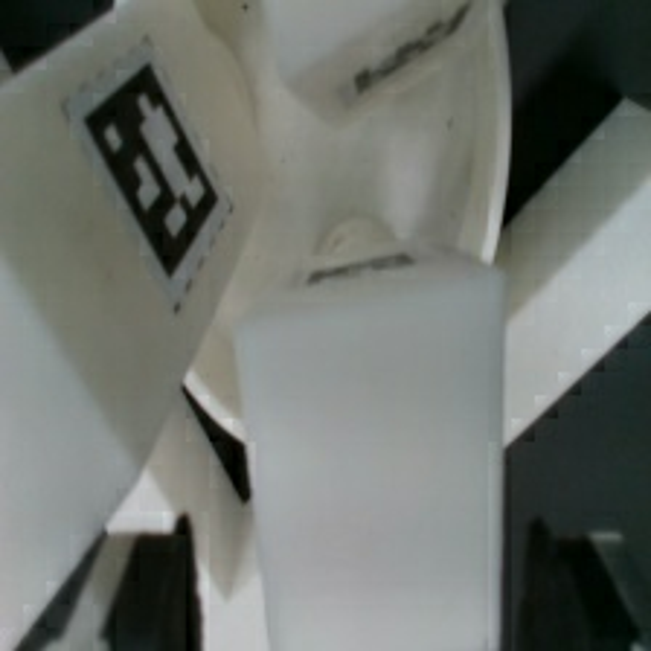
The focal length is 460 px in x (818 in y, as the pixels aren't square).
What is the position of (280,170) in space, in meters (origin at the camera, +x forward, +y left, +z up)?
(0.143, 0.016, 0.026)

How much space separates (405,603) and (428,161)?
9.0 cm

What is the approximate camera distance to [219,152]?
11.0cm

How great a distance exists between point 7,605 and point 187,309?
0.125ft

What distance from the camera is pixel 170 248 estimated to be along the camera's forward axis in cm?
8.6

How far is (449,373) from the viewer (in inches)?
2.43

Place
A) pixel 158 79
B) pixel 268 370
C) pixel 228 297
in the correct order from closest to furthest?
pixel 268 370, pixel 158 79, pixel 228 297

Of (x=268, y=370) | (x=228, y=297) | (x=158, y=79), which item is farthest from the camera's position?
(x=228, y=297)

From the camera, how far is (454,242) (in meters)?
0.137

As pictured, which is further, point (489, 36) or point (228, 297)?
point (228, 297)

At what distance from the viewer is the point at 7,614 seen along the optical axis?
0.234ft

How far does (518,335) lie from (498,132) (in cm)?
3.2

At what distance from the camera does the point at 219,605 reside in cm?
15.2

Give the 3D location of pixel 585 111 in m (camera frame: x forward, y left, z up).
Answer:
(0.142, -0.079, 0.036)

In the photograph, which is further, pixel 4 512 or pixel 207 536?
pixel 207 536

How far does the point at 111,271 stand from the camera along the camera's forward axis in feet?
0.243

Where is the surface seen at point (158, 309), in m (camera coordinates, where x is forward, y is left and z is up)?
(0.079, 0.030, 0.001)

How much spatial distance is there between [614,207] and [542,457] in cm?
6.9

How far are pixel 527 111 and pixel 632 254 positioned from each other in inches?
1.53

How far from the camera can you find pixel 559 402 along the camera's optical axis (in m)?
0.165

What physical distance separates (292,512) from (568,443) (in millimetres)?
138

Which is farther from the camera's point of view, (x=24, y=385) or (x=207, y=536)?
(x=207, y=536)

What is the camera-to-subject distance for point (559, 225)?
13.2 centimetres
